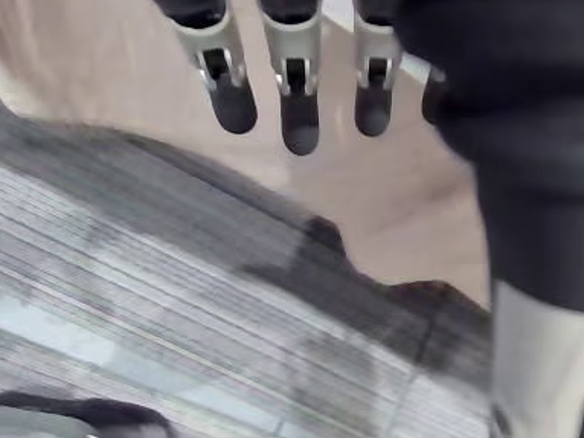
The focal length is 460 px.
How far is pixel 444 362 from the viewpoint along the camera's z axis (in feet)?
1.98

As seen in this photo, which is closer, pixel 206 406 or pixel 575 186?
pixel 575 186

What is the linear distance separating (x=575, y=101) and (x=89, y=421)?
571mm

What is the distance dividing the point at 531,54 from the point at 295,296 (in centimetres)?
53.8

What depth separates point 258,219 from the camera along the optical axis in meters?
0.58

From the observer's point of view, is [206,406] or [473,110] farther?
[206,406]

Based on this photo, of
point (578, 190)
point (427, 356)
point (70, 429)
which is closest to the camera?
point (578, 190)

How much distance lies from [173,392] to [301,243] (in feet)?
0.72

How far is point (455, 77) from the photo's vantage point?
5.8cm

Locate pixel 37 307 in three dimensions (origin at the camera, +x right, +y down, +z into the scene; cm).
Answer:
(-26.2, 9.1, 51.8)

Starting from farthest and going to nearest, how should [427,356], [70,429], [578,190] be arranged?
[427,356], [70,429], [578,190]

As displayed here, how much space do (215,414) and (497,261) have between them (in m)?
0.54

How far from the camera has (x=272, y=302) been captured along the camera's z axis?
56.7 cm

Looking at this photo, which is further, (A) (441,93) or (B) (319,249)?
(B) (319,249)

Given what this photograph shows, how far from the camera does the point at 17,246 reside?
1.711ft

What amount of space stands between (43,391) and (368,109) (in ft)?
1.62

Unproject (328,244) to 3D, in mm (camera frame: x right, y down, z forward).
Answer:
(49, 33, 590)

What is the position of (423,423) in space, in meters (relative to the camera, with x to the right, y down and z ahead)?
(0.172, 0.266, 0.591)

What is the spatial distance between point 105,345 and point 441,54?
54.0cm

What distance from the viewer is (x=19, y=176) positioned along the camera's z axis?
1.736ft

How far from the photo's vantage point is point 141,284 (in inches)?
21.28

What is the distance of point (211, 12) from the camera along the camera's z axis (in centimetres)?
11.9

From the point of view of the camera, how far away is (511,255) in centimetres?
6.2
